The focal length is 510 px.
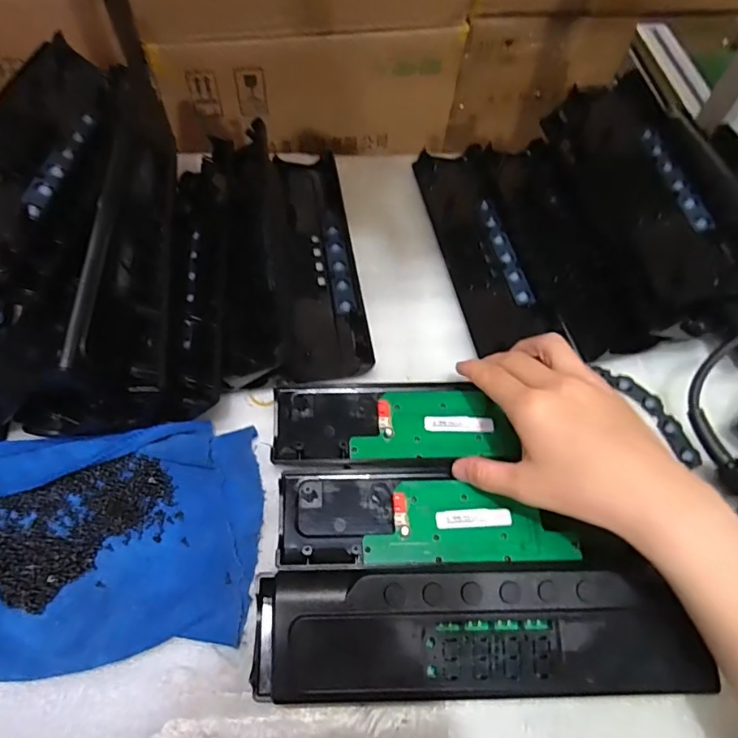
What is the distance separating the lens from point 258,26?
85.4 cm

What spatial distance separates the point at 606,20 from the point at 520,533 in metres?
1.000

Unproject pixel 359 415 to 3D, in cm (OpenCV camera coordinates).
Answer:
(-0.9, 3.6, 37.8)

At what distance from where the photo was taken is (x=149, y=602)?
0.976ft

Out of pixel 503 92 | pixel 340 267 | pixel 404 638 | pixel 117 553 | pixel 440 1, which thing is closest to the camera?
pixel 404 638

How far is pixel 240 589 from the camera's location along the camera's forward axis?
30.8 centimetres

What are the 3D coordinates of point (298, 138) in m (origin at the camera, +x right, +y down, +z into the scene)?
(-0.146, -0.460, 1.034)

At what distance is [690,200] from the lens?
43.7 cm

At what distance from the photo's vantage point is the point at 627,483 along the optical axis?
0.265 m

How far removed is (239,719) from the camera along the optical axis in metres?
0.275

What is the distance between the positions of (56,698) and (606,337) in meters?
0.446

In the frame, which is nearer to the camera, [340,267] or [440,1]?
[340,267]

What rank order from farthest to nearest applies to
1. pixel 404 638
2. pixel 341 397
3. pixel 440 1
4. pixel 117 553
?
1. pixel 440 1
2. pixel 341 397
3. pixel 117 553
4. pixel 404 638

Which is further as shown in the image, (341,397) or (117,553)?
(341,397)

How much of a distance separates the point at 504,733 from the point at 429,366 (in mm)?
243

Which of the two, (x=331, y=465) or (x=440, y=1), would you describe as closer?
(x=331, y=465)

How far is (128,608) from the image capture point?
0.969 feet

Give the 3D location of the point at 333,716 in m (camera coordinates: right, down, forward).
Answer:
(-0.021, 0.198, 0.279)

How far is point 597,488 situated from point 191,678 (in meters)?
0.254

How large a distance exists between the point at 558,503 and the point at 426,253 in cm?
25.9

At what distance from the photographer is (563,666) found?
27.9 cm

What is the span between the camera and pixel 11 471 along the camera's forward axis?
1.083 feet

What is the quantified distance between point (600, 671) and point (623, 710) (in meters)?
0.034
